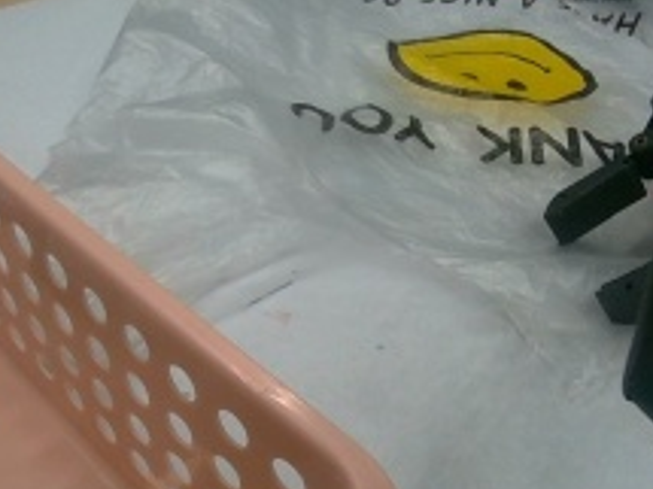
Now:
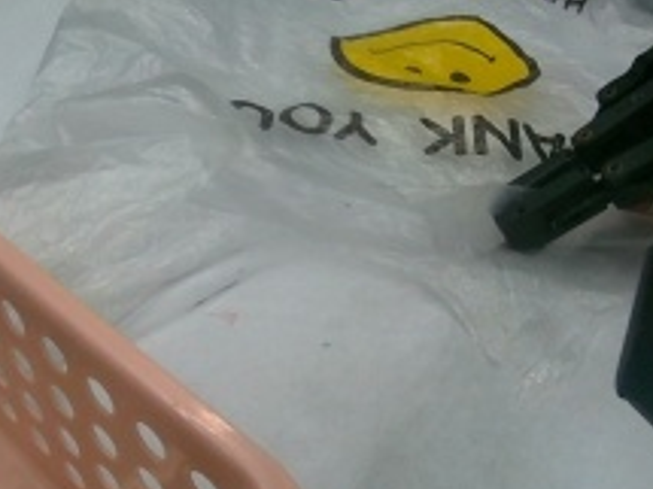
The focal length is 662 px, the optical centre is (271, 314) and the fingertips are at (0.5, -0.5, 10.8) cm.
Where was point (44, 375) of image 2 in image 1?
[121, 362]
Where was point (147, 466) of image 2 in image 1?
[224, 453]
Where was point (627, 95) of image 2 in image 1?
out of view
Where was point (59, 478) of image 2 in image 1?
[122, 466]
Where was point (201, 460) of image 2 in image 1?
[288, 447]
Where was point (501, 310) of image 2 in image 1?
[555, 318]
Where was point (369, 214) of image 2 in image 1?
[425, 218]
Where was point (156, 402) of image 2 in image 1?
[244, 389]
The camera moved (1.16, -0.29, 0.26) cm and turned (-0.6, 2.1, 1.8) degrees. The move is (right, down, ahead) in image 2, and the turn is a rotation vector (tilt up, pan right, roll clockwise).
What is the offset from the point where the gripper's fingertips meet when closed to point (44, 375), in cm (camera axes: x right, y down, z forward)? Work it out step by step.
Same point in image 1: (121, 362)
Lens distortion: small
Without the rotation = (121, 362) rotated by (0.6, -2.1, -1.8) degrees = (97, 361)
Disparity in x = 97 − 44 = 53 px
Pixels from centre = 97 − 271 = -174 px
Depth = (focal length × move right − pixels from centre × move ahead) ÷ disparity = (662 × 1.16 − (-174) × 0.26) ÷ 53 = (767.92 − (-45.24)) ÷ 53 = 813.16 ÷ 53 = 15.3 cm
Right of the camera = (x − centre x) × depth ÷ focal length = (44 − 271) × 15.3 ÷ 662 = -5.2 cm
Down from the camera = (y − centre y) × depth ÷ focal length = (375 − 314) × 15.3 ÷ 662 = 1.4 cm
Offset = (right, down, depth) − fingertips = (-5.2, 1.4, 15.3) − (0.5, -0.5, 10.8) = (-5.7, 1.9, 4.5) cm
If I closed now, would that point be between the fingertips? no
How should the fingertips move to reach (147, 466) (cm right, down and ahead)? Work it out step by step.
Same point in image 1: (224, 453)
Lens distortion: small
Without the rotation = (224, 453) rotated by (0.6, -2.1, -1.8) degrees = (204, 448)
Disparity in x = 204 − 147 = 57 px
Pixels from centre = 204 − 271 = -67 px
Depth = (focal length × move right − pixels from centre × move ahead) ÷ disparity = (662 × 1.16 − (-67) × 0.26) ÷ 57 = (767.92 − (-17.42)) ÷ 57 = 785.34 ÷ 57 = 13.8 cm
Right of the camera = (x − centre x) × depth ÷ focal length = (147 − 271) × 13.8 ÷ 662 = -2.6 cm
Down from the camera = (y − centre y) × depth ÷ focal length = (466 − 314) × 13.8 ÷ 662 = 3.2 cm
Offset = (right, down, depth) − fingertips = (-2.6, 3.2, 13.8) − (0.5, -0.5, 10.8) = (-3.1, 3.7, 3.0) cm
If I closed now, would that point be between the fingertips? no
